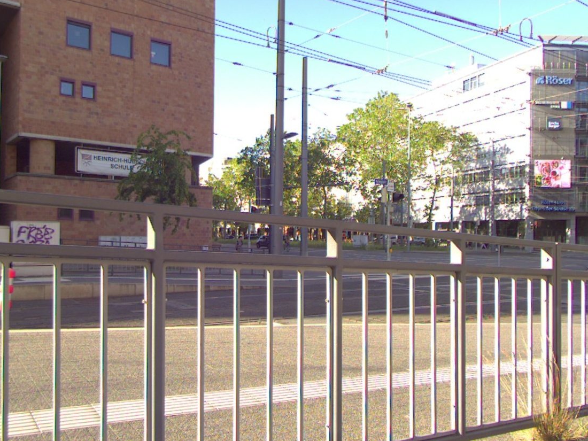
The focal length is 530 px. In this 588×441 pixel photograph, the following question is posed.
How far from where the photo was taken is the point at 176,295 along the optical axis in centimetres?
1128

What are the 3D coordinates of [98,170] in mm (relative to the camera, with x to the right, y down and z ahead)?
(-11357, -2818, 29470)

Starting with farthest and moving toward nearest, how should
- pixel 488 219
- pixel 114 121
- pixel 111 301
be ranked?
pixel 488 219 > pixel 114 121 > pixel 111 301

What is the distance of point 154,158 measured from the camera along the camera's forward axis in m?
25.6

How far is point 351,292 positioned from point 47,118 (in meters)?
22.0

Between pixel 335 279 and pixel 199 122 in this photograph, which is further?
pixel 199 122

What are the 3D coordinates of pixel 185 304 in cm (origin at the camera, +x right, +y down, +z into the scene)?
(-206, 153, 981)

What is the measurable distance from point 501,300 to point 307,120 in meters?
21.1

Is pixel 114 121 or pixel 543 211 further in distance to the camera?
pixel 543 211

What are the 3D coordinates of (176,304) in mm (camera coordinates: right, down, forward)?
(-2263, 1537, 9836)

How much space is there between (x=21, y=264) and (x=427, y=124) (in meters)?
59.0

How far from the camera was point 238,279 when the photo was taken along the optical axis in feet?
45.8

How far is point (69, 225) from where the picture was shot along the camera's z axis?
2811 cm

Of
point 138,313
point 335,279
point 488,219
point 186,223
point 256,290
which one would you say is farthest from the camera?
point 488,219

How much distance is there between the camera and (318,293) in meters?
12.2

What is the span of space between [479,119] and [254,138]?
32318mm

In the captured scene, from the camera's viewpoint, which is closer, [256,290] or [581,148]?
[256,290]

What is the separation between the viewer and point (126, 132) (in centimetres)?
3046

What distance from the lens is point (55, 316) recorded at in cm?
792

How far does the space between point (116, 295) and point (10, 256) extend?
3619mm

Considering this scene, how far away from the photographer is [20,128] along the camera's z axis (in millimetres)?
26520

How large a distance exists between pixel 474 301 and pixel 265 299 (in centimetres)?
427

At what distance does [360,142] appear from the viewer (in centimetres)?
7184
